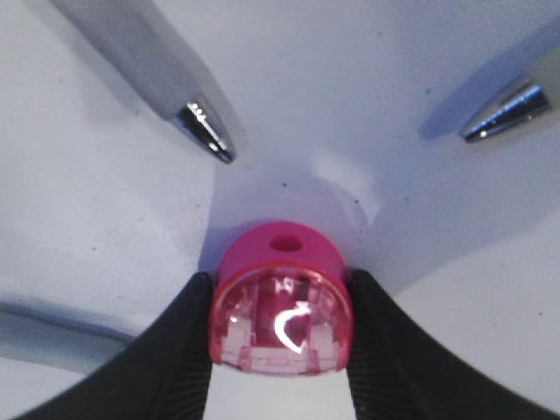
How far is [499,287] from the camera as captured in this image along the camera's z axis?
11.9cm

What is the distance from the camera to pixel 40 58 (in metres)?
0.096

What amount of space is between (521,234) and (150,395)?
95mm

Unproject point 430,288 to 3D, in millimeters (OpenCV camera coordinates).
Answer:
(42, 27, 120)

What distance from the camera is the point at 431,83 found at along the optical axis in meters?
0.094

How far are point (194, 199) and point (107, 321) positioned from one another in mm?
53

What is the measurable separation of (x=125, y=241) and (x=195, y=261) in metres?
0.020

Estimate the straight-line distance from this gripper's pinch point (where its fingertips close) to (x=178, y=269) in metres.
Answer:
0.028

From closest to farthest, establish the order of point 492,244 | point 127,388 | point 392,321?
point 127,388, point 392,321, point 492,244

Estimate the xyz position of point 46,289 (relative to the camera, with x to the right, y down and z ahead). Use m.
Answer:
(-0.069, 0.028, 0.127)

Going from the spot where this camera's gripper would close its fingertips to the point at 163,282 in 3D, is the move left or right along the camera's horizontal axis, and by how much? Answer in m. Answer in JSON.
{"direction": "left", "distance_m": 0.033}

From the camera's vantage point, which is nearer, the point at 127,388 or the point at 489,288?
the point at 127,388

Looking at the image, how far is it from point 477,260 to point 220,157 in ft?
0.239

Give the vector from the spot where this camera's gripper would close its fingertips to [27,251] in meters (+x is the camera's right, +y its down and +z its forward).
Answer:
(-0.070, -0.009, 0.000)

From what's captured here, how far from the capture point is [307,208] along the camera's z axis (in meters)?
0.110

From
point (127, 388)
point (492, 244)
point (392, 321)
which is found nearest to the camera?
point (127, 388)

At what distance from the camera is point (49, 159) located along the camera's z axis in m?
0.107

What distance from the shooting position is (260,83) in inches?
3.78

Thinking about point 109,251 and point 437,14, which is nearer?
point 437,14

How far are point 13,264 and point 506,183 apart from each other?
13.4 centimetres

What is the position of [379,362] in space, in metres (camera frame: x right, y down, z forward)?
(0.019, 0.033, 0.083)

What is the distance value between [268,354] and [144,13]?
0.265ft

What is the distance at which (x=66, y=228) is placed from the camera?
0.117m

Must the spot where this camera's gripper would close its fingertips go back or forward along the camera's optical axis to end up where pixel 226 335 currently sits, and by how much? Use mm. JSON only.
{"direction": "back", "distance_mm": 19}

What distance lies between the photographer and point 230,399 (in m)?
0.146

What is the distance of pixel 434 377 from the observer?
70mm
